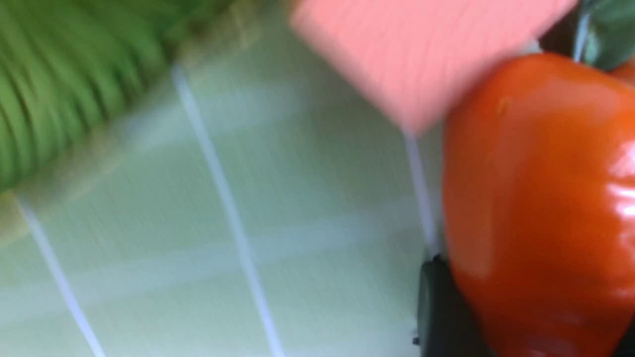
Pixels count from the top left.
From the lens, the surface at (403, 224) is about 121 mm away.
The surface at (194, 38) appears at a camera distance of 106 mm.
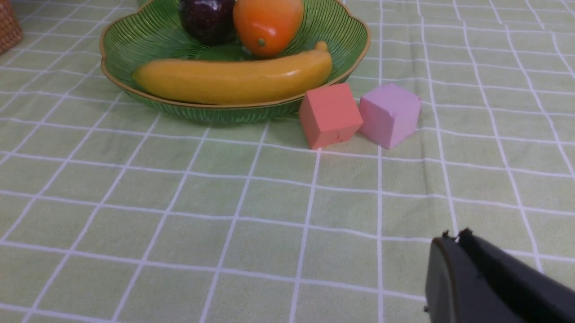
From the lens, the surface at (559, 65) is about 422 mm away.
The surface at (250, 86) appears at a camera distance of 340 mm.
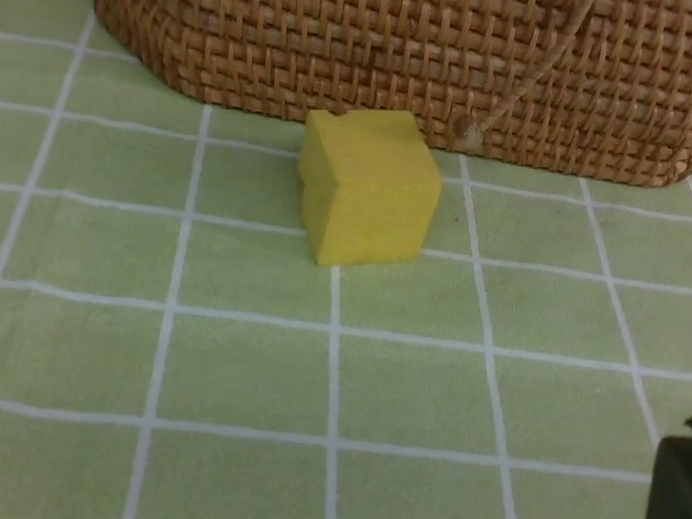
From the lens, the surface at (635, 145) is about 330 mm away.
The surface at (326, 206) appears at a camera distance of 271 mm.
